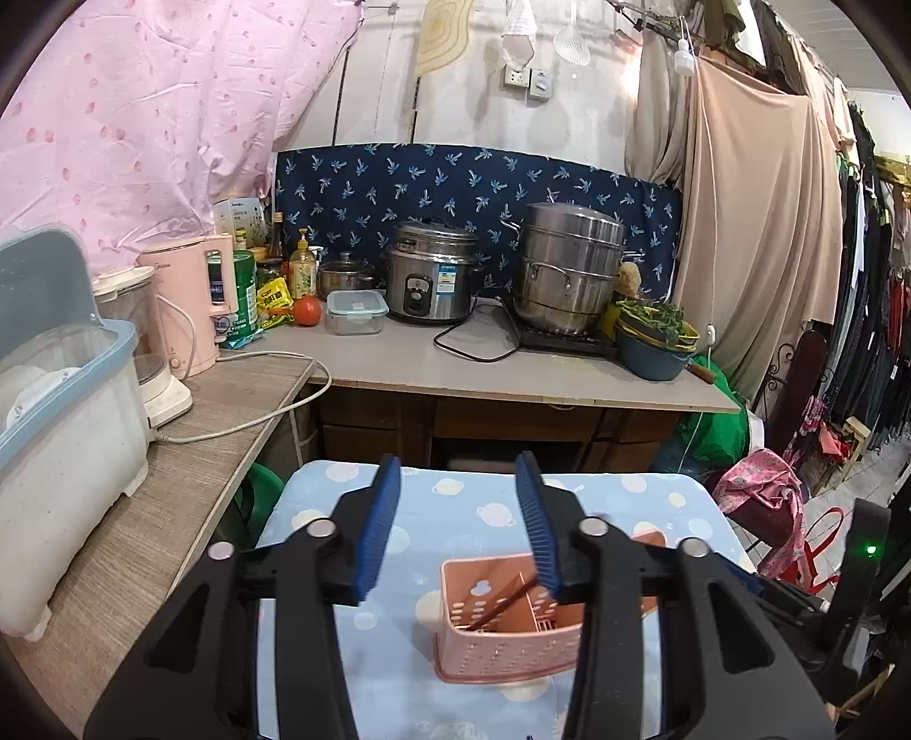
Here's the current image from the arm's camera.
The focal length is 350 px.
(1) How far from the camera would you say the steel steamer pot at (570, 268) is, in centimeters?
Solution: 76.5 cm from the camera.
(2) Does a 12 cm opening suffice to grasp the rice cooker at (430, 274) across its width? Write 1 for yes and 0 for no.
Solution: 0
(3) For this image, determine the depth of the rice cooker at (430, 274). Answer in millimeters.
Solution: The rice cooker at (430, 274) sits about 855 mm away.
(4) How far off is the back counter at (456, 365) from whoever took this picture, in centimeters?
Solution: 74.3 cm, roughly.
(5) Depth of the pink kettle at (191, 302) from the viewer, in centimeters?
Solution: That's 47.9 cm.
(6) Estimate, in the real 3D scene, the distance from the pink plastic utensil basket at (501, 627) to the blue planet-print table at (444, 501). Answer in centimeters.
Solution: It's about 20.3 cm.
